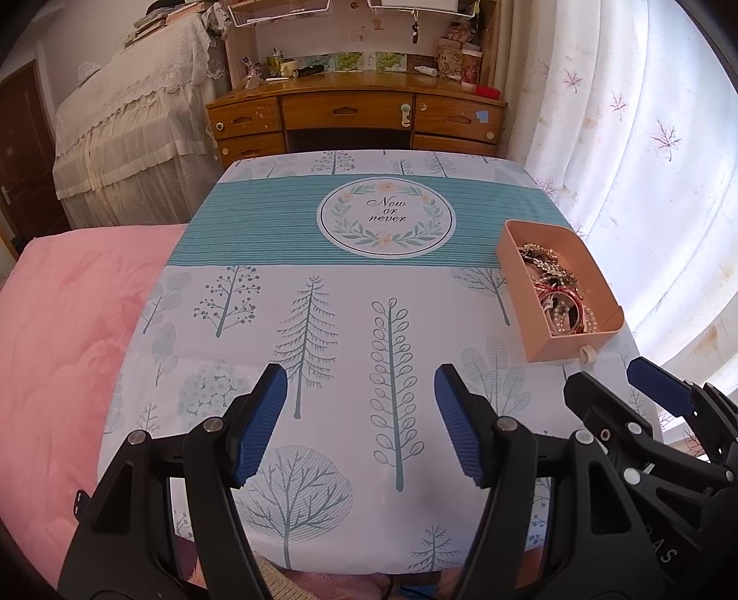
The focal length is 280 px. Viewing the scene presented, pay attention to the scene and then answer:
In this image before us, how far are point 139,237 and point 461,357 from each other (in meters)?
0.84

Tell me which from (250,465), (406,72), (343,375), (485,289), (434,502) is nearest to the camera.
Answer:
(250,465)

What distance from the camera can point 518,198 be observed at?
1.464ft

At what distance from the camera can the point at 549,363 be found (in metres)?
0.25

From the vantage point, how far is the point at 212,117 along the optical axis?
90.7 centimetres

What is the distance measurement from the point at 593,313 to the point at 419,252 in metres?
0.25

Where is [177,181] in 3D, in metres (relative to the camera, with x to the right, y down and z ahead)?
(-0.854, -0.502, 1.046)

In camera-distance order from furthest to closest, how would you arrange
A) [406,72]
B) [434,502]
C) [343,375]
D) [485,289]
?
[406,72], [485,289], [343,375], [434,502]

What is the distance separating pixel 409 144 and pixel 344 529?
1.12 meters

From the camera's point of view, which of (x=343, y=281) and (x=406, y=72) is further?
(x=406, y=72)

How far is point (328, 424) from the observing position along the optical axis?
22.4cm

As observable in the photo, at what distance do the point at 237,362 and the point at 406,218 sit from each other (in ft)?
0.97

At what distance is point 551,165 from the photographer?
625 mm

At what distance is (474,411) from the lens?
8.3 cm

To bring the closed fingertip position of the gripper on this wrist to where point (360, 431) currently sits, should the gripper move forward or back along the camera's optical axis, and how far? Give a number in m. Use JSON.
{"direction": "forward", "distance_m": 0.090}

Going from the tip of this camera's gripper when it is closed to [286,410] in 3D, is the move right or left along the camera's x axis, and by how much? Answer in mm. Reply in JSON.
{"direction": "left", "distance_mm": 67}

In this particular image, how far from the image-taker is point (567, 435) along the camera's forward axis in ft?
0.64

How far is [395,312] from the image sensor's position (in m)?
0.30

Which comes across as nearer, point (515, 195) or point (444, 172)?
point (515, 195)

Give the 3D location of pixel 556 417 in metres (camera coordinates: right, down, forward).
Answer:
(0.191, 0.126, 0.209)

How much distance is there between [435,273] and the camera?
33.1cm

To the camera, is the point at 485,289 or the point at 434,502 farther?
the point at 485,289

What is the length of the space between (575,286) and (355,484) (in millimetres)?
360

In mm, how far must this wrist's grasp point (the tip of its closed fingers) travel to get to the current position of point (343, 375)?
132

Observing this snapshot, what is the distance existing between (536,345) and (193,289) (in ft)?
1.33

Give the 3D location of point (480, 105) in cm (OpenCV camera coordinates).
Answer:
(42.8, -66.4, 79.9)

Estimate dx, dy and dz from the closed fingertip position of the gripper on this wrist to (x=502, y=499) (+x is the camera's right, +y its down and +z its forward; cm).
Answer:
(3.3, 1.4, -8.4)
